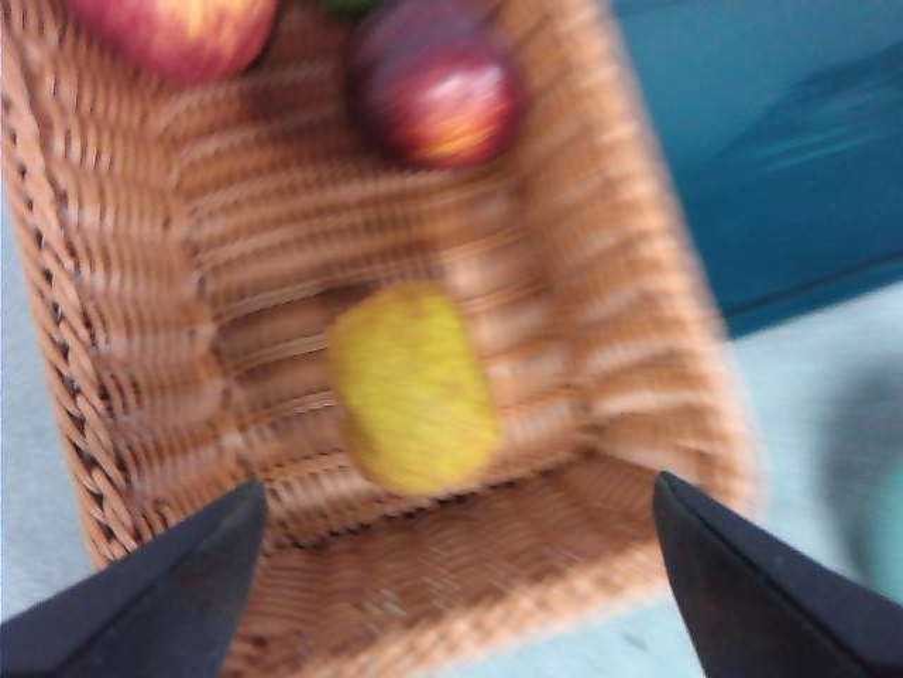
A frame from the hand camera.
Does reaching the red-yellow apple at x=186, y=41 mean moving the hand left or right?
Left.

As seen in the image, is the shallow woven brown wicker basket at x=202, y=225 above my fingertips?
Yes.

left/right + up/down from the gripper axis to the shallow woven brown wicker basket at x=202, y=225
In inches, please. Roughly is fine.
4 inches left, then 1 inch up.

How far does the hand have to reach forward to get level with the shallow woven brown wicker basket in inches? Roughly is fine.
6 inches.

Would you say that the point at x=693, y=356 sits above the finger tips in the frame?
Yes.

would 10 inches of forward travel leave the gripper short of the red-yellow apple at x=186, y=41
No.

